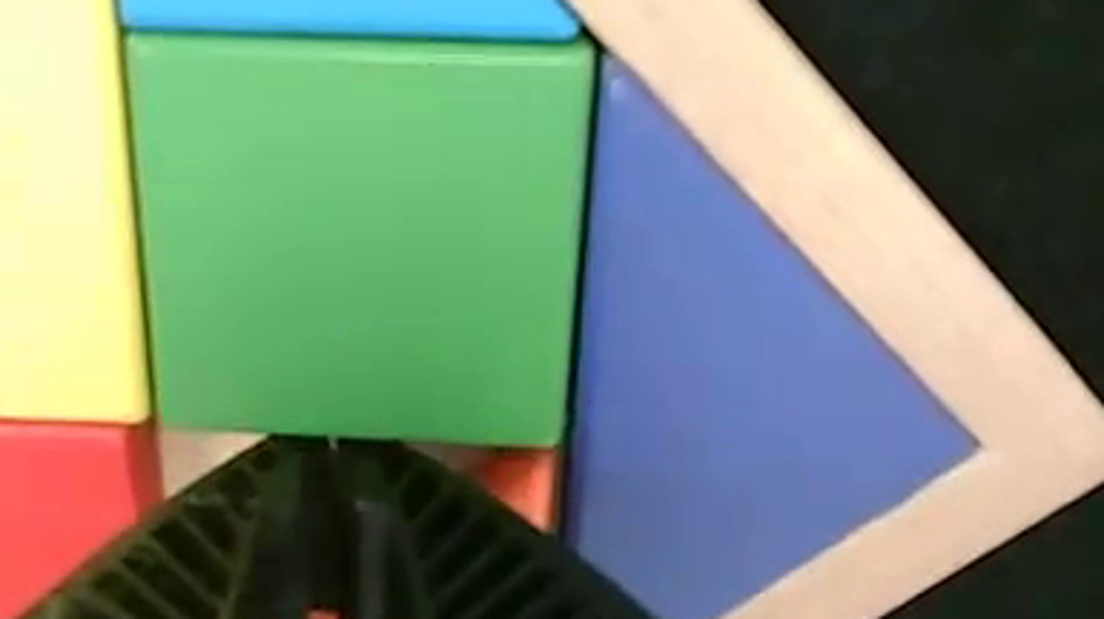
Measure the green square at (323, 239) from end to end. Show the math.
True size ≈ 3.9 cm
Endpoints: (143, 235), (578, 245)
Apparent size = √((578 - 143)² + (245 - 235)²) = 435 px
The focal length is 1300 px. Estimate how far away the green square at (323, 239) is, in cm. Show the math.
Depth = focal length × true size / apparent size = 1300 × 3.9 / 435 = 11.7 cm
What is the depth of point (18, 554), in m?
0.133
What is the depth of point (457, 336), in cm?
12.1
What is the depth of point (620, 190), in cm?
11.4
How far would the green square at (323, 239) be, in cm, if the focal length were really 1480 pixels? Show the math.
Depth = focal length × true size / apparent size = 1480 × 3.9 / 435 = 13.3 cm
